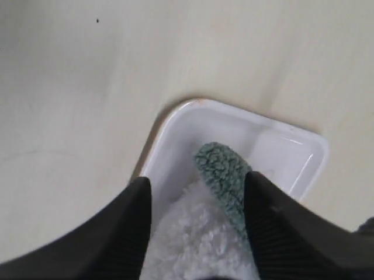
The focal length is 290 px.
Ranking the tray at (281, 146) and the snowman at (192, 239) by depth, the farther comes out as the tray.
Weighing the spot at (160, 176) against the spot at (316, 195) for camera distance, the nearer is the spot at (160, 176).
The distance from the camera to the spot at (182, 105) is 21.6 centimetres.
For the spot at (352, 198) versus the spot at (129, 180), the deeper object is the spot at (352, 198).
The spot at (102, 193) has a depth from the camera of 21.8 centimetres.
